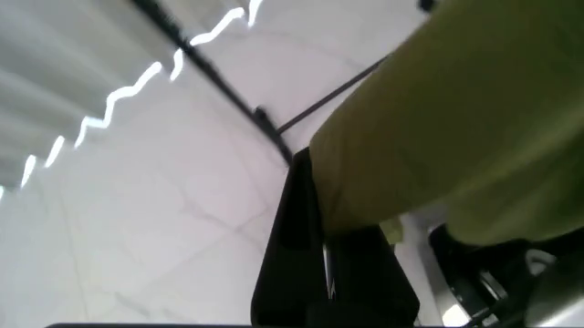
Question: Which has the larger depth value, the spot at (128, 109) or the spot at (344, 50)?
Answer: the spot at (128, 109)

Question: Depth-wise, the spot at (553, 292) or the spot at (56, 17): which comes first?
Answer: the spot at (553, 292)

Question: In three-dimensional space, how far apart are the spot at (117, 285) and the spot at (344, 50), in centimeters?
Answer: 121.0 cm

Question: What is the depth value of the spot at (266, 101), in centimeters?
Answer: 113.8 cm

